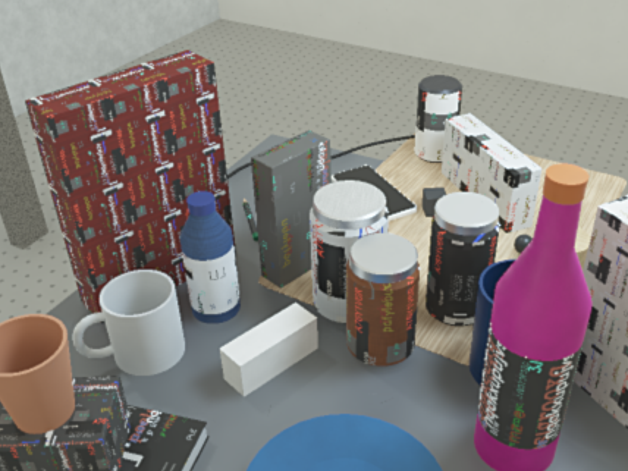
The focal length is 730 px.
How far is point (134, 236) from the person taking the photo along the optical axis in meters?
0.84

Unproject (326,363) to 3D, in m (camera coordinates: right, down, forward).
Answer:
(0.014, 0.140, 0.799)

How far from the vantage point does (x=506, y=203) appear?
3.164ft

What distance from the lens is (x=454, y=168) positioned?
3.539ft

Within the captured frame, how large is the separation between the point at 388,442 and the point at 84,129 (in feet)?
1.41

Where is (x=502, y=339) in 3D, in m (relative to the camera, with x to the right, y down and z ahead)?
(0.155, 0.086, 0.599)

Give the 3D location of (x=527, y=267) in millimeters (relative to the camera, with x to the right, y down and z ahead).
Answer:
(166, 25, 567)

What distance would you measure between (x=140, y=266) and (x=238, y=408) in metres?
0.22

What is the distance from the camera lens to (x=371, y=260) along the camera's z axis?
731 millimetres

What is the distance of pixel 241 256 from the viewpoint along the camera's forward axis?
3.164 ft

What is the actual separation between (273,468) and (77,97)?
41.5cm

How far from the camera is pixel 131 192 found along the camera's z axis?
0.81 m

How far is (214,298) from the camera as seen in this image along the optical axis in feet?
2.74

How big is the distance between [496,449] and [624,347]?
155mm

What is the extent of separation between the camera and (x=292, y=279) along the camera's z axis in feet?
3.00

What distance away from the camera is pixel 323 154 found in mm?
858
